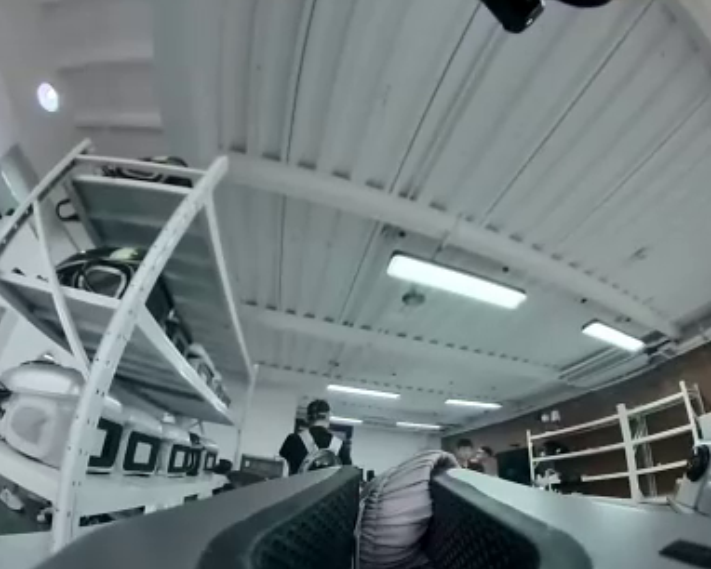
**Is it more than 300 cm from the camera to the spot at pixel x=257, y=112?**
no

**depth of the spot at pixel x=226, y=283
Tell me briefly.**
I'd say 121 cm.

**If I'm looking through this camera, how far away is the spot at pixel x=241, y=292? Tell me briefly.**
It's about 330 cm away.

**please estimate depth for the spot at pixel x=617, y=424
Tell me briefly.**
The spot at pixel x=617, y=424 sits about 289 cm away.

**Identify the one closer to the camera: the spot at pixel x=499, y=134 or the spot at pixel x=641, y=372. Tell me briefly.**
The closer one is the spot at pixel x=499, y=134.

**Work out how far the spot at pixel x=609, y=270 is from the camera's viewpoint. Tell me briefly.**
The camera is 213 cm from the spot at pixel x=609, y=270.

